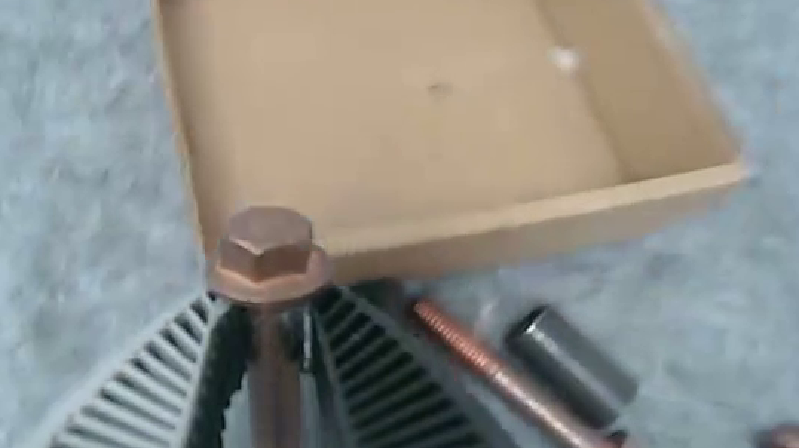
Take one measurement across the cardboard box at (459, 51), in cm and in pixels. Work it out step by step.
Actual size ≈ 16.5 cm
Edge pixels: (168, 78), (671, 32)
Size in the image = √((671 - 168)² + (78 - 32)²) = 505 px
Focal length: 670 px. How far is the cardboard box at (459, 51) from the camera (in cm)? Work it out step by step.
Depth = focal length × actual size / size in the image = 670 × 16.5 / 505 = 21.9 cm
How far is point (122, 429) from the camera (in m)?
0.089
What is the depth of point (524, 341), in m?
0.193
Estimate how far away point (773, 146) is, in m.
0.262
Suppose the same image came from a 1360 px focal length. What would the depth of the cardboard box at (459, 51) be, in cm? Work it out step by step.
Depth = focal length × actual size / size in the image = 1360 × 16.5 / 505 = 44.4 cm
